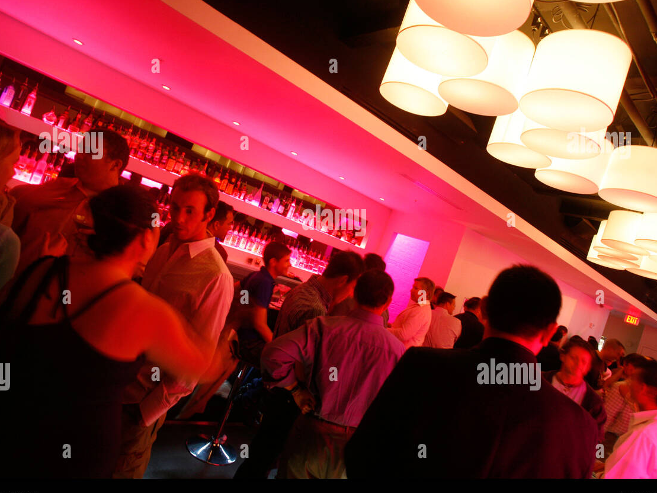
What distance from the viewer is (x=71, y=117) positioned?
5.03 metres

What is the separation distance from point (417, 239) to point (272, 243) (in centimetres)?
454

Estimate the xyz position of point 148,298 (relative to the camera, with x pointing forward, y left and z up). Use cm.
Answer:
(125, 49, -14)

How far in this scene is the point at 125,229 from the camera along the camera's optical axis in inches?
50.7

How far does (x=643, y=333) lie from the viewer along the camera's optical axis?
15126 mm

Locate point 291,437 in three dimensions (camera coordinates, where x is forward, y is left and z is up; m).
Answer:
(2.20, 0.18, -0.91)

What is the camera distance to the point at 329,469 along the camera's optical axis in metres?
2.11

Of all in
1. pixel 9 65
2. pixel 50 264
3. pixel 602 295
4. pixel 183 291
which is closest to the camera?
pixel 50 264

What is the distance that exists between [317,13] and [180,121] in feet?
9.01

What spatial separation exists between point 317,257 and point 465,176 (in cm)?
302

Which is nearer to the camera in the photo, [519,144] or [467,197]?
[519,144]

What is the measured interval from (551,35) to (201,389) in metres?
1.79

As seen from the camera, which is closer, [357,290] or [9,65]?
[357,290]

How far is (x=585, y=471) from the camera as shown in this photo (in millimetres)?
1242

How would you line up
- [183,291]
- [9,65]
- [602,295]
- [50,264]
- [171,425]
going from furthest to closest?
[602,295] → [9,65] → [171,425] → [183,291] → [50,264]

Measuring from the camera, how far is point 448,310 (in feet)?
16.4

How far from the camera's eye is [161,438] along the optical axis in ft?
10.5

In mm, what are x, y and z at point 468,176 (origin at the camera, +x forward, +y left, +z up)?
(4988, -1520, 762)

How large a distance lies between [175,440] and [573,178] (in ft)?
9.83

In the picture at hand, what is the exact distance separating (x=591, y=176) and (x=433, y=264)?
16.8 ft

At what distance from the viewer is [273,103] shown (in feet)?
13.3

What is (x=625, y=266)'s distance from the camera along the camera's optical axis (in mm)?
3731
